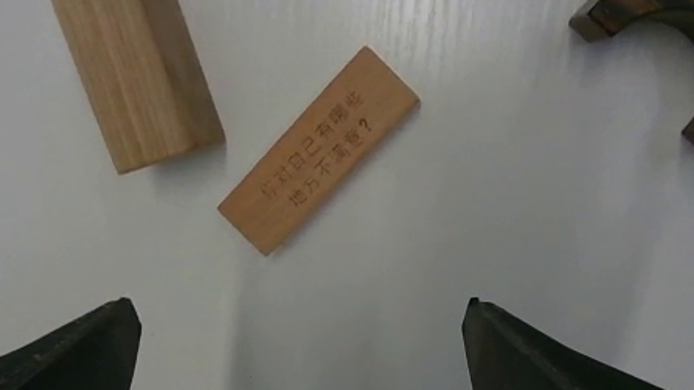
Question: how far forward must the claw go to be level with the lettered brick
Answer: 0.07 meters.

